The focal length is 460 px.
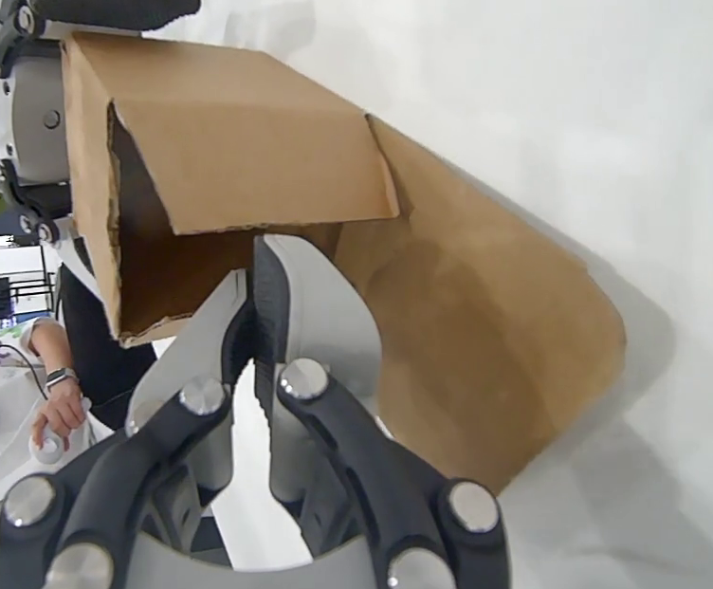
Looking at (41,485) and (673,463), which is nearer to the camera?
(41,485)

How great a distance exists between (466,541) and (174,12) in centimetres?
17.5

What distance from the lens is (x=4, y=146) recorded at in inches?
6.44

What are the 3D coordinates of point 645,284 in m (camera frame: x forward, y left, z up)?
(0.088, -0.051, 0.002)

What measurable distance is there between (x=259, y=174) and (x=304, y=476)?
0.233 ft

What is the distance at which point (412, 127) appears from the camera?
12.4 centimetres

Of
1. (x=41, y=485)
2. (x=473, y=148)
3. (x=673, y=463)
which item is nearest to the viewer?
(x=41, y=485)

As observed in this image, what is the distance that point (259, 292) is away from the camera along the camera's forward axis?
0.106 meters

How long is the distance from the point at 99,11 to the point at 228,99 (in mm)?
64

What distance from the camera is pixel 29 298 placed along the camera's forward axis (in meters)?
4.213

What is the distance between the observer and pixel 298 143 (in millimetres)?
120

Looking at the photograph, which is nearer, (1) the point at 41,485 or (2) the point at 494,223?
(1) the point at 41,485

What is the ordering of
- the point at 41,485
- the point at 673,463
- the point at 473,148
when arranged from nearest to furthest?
the point at 41,485 < the point at 673,463 < the point at 473,148

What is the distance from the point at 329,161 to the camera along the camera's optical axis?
0.123m

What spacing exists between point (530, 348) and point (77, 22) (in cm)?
16.6

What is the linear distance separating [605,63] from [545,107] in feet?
0.043

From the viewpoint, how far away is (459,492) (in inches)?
2.91

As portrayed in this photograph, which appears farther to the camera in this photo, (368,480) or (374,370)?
(374,370)

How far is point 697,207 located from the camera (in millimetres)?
80

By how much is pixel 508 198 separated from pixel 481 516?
67 mm

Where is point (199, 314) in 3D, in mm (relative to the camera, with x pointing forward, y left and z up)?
(103, 37, -4)

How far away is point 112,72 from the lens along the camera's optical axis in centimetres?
11.2

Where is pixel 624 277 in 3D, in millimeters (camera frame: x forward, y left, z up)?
(91, -49, 3)
